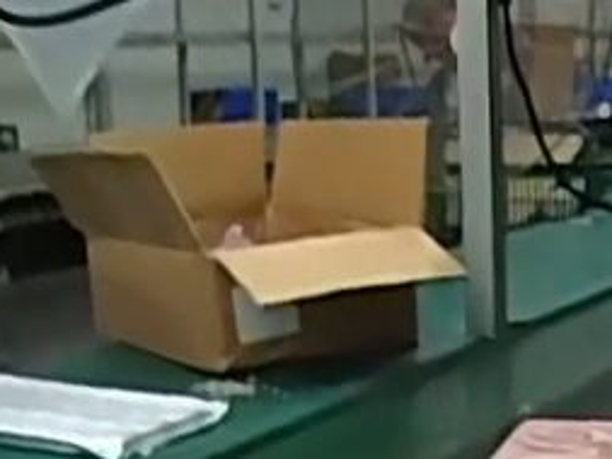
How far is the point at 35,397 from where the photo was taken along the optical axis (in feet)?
4.517

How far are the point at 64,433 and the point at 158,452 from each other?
0.093 meters

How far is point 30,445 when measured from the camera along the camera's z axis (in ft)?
4.094

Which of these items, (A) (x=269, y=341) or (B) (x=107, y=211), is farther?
(B) (x=107, y=211)

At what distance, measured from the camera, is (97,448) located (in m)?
1.198

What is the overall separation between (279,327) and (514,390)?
10.39 inches

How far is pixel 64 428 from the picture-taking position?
1276mm

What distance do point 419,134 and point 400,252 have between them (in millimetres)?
189

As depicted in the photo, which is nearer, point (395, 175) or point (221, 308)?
point (221, 308)

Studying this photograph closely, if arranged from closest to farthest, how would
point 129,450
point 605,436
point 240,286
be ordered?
point 605,436 < point 129,450 < point 240,286

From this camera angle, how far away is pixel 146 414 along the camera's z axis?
1.310m

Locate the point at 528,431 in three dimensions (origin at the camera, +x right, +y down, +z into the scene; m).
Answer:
(0.165, 0.150, 1.058)

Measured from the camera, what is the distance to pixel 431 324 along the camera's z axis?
5.134 feet

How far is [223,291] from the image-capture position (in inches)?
57.56

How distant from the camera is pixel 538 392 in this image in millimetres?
1534

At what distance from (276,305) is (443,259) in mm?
191

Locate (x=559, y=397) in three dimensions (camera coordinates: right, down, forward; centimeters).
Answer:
(27.4, 18.1, 153.6)

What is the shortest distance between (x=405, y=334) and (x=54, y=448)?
1.491 ft

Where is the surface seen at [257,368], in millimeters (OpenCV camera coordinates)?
(-50, 144, 1487)

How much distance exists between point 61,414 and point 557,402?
1.776ft

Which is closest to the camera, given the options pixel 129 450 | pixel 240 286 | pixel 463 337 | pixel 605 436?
pixel 605 436

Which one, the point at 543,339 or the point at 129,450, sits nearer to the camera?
the point at 129,450

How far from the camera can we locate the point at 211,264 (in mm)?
1447
